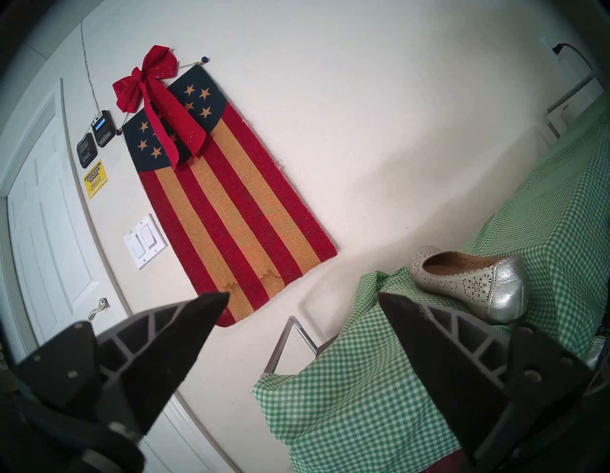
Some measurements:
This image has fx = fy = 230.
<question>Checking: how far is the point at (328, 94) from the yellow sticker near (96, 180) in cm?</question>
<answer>approximately 76.9 centimeters</answer>
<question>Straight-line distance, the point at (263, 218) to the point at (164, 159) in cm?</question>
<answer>approximately 35.1 centimeters</answer>
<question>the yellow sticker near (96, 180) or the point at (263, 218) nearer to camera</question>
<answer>the point at (263, 218)</answer>
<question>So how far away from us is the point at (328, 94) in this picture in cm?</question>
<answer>approximately 57.2 centimeters</answer>
